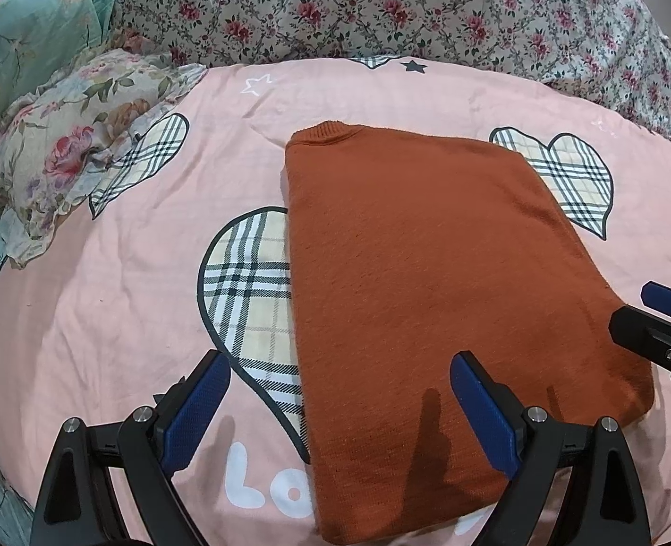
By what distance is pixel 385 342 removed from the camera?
14.8cm

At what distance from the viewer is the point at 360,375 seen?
14.0 centimetres

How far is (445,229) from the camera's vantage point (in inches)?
7.33

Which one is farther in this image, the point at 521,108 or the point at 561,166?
the point at 521,108

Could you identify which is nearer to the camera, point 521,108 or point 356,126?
point 356,126

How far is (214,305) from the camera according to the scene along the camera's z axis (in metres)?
0.200

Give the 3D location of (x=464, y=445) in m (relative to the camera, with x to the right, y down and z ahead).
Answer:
(0.063, 0.085, 0.114)

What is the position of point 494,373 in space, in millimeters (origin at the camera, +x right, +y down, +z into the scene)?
(84, 53, 131)

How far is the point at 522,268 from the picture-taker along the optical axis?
6.45 inches

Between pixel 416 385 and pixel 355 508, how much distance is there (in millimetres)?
71

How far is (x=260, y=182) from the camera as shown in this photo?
0.890ft

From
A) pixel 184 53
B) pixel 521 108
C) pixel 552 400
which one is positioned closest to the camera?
pixel 552 400

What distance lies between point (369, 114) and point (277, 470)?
0.365m

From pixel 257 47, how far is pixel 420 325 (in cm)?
52.8

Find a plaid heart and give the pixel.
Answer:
(247, 285)

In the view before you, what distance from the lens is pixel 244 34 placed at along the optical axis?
370 millimetres

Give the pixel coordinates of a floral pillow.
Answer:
(57,153)

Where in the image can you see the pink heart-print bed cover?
[109, 295]

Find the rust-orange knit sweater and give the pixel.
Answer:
(440, 285)

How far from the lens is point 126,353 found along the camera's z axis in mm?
175

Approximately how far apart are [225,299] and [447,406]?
0.537 ft
